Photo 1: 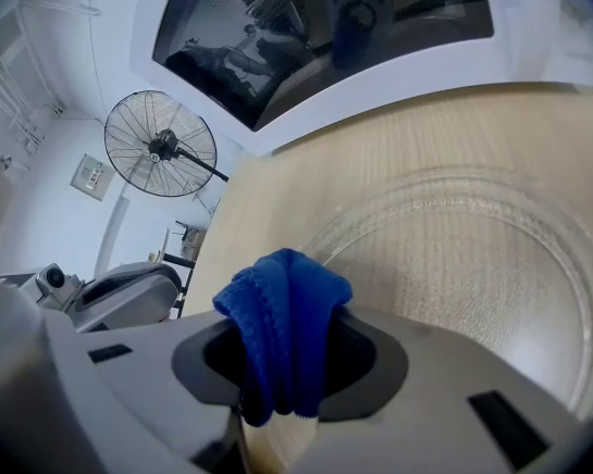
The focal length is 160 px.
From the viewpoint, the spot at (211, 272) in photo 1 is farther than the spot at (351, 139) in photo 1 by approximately 11 cm.
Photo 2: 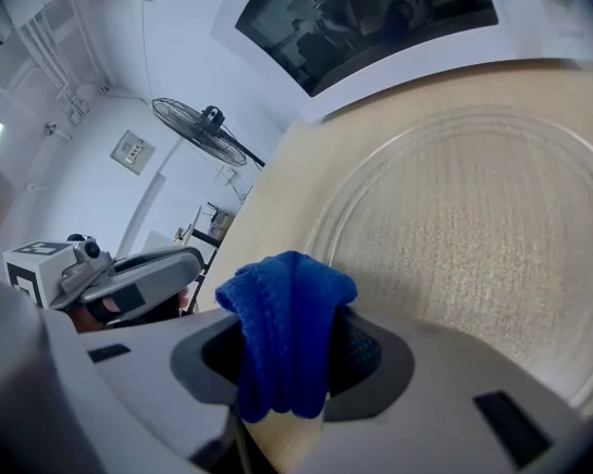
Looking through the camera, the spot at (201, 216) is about 222 cm away.
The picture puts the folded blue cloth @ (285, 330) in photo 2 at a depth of 8 cm.
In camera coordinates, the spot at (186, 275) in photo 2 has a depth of 12 cm.
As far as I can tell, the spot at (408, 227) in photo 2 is 10 cm from the camera.
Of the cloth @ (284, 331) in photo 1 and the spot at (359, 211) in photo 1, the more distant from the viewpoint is the spot at (359, 211) in photo 1.
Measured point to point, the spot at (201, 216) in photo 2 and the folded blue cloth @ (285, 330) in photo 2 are 258 cm apart.
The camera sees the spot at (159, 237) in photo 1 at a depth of 189 cm.
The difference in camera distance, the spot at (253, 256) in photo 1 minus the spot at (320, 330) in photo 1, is 11 cm.
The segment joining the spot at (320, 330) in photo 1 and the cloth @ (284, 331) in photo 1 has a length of 2 cm.
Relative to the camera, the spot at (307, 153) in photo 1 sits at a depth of 20 cm.
